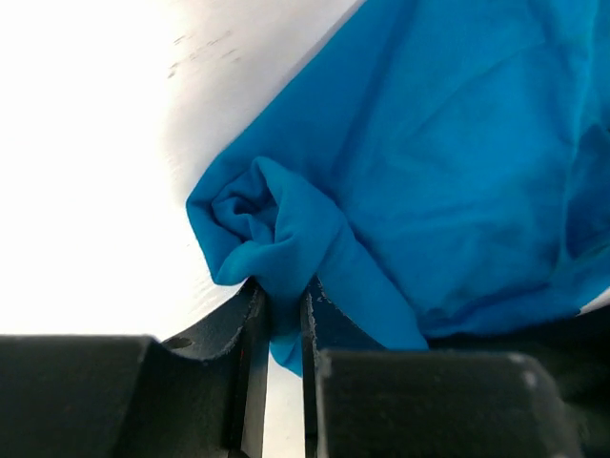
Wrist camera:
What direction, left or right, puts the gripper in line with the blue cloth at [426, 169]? right
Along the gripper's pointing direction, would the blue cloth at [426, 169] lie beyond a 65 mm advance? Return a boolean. false
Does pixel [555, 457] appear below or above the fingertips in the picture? below
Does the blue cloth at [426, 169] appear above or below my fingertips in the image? above
